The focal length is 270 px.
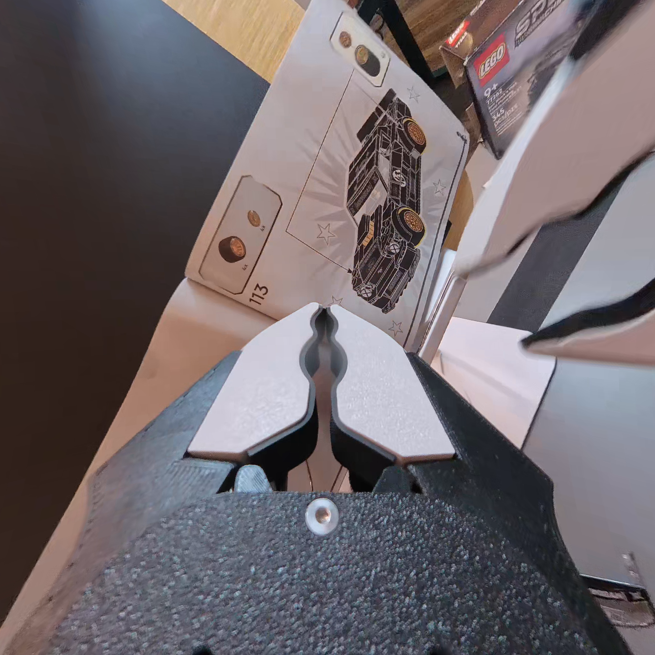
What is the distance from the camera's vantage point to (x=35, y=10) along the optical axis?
0.108 m

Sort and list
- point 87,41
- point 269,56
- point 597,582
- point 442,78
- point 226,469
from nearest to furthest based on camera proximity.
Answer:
point 226,469 < point 87,41 < point 269,56 < point 597,582 < point 442,78

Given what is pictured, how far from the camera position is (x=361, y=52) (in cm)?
15.2

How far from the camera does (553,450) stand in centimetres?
22.7

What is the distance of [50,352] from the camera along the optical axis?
0.117m

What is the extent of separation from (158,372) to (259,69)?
0.508ft

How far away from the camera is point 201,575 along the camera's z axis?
4.2 cm

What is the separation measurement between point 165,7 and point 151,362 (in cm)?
15.8

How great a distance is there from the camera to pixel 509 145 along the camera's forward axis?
1.174 feet

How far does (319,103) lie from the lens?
14.3 centimetres

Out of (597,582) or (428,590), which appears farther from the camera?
(597,582)

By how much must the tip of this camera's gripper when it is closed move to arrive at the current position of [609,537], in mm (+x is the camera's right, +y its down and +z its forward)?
(196, 155, 47)

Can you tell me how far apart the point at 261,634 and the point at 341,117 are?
190 millimetres

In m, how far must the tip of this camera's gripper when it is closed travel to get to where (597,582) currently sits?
0.250

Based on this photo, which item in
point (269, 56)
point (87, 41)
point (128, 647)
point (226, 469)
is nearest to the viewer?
point (128, 647)

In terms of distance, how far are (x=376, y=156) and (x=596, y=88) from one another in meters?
0.115

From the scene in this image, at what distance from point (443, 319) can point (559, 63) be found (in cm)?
35.5

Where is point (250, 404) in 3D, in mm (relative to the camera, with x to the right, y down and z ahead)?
(-21, 21, 75)

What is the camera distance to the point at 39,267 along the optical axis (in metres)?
0.114

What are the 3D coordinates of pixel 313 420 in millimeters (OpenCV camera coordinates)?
(-4, 25, 74)

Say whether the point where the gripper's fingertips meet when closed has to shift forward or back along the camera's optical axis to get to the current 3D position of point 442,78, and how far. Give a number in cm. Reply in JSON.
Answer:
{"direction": "forward", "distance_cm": 164.8}

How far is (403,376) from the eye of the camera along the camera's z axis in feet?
0.280

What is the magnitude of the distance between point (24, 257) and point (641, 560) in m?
0.378

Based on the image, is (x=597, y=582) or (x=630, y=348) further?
(x=597, y=582)

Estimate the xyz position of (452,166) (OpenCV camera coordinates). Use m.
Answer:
(0.080, -0.103, 0.176)

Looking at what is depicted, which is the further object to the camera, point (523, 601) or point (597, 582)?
point (597, 582)

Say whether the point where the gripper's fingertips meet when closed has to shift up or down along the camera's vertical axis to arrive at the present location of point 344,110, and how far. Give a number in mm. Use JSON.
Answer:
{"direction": "up", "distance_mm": 107}
